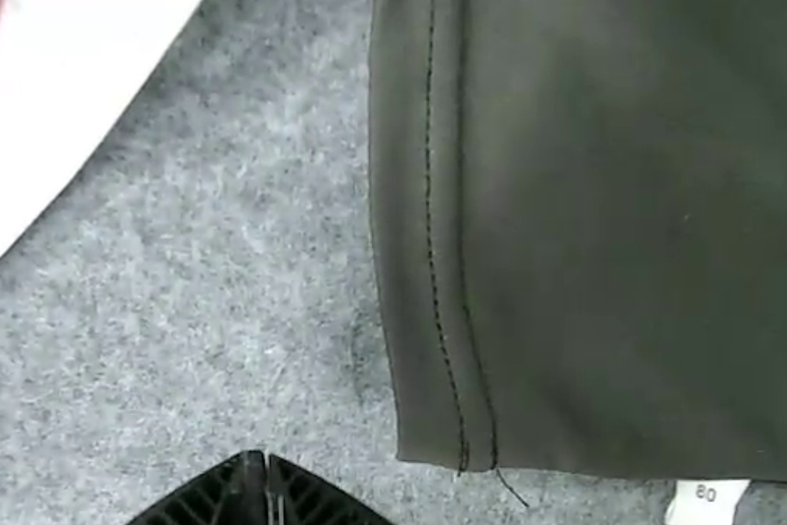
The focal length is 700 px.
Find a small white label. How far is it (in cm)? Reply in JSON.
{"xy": [707, 508], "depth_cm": 16.4}
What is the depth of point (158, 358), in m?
0.158
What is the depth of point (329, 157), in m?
0.147
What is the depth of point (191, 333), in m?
0.157
